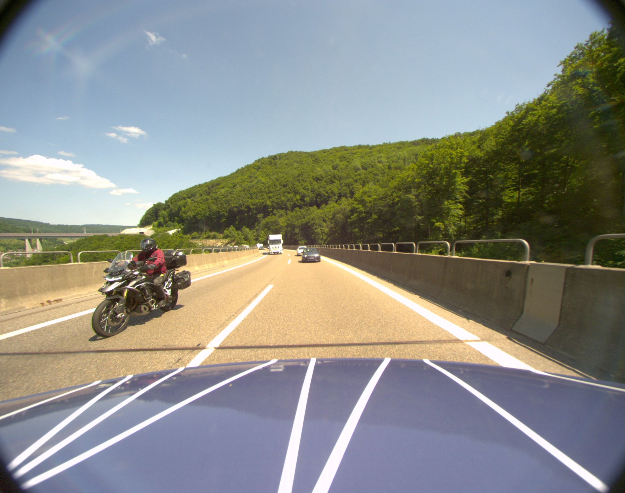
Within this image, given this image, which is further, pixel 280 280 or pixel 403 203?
pixel 403 203

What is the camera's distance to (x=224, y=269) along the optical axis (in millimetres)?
17036

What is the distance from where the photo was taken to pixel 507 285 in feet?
12.6

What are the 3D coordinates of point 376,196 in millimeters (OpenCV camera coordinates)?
(21262, -17873, 74147)

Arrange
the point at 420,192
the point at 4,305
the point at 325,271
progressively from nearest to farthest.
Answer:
the point at 4,305 → the point at 325,271 → the point at 420,192

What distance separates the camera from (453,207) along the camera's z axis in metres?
48.2

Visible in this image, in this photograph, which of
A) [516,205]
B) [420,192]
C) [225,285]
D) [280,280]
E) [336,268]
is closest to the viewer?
[225,285]

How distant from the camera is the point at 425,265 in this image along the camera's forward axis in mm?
6590

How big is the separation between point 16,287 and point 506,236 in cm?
5897

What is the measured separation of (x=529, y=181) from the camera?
51.7 metres

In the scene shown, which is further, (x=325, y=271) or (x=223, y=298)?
(x=325, y=271)

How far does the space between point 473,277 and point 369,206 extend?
7662 cm

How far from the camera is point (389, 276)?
9236 millimetres

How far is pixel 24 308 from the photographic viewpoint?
5.86 m

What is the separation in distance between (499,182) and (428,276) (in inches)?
2326

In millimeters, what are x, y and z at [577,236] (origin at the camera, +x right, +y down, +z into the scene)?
(40785, -1990, 33962)

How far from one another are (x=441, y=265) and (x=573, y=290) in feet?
9.74

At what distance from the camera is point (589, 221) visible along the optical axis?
41619 mm

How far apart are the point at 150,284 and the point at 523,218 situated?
71712 mm

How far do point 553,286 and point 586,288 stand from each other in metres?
0.37

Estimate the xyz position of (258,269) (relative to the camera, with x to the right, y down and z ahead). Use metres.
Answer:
(-4.28, 1.53, 16.88)

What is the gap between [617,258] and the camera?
24.4 metres

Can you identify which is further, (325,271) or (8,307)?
(325,271)
